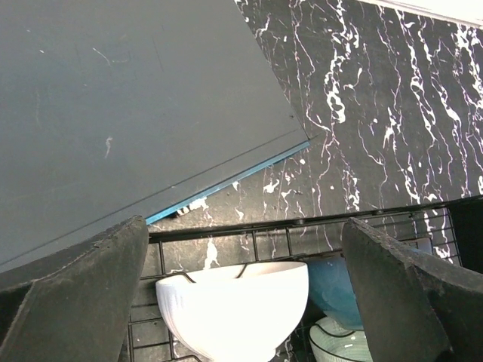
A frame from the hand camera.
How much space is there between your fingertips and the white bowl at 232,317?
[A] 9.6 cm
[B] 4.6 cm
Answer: [A] 9.6 cm
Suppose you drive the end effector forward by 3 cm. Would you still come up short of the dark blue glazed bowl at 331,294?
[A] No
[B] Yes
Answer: [A] No
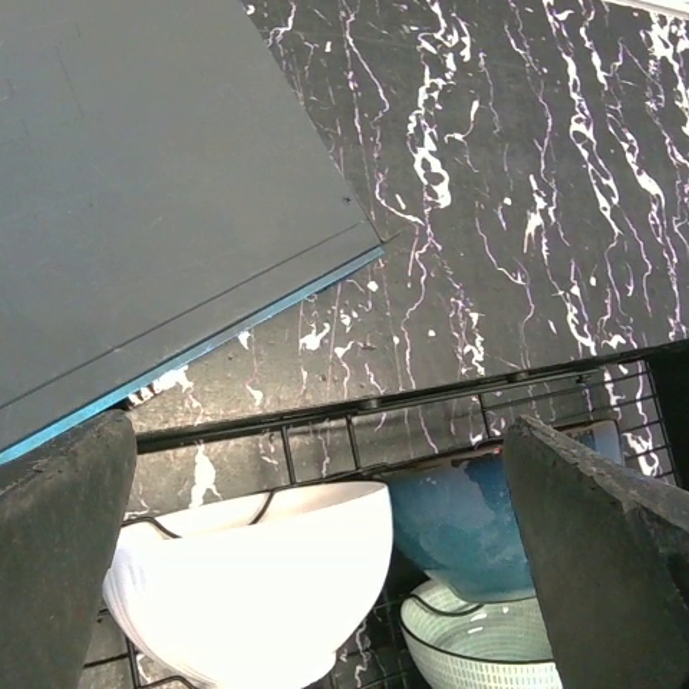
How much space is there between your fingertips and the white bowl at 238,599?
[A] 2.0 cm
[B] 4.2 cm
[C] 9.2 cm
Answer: [C] 9.2 cm
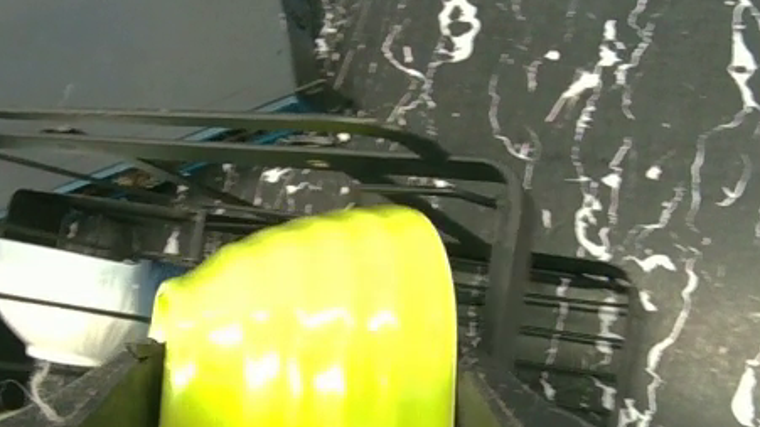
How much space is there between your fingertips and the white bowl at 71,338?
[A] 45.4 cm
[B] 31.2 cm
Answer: [B] 31.2 cm
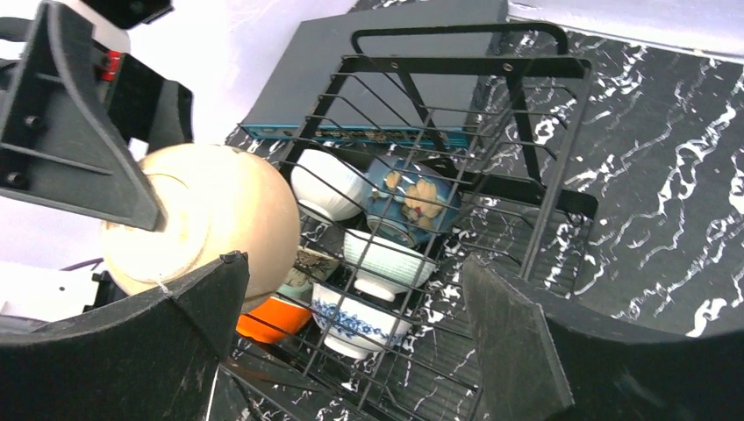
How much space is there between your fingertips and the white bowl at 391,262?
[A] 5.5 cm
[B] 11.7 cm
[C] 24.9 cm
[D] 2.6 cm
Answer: [C] 24.9 cm
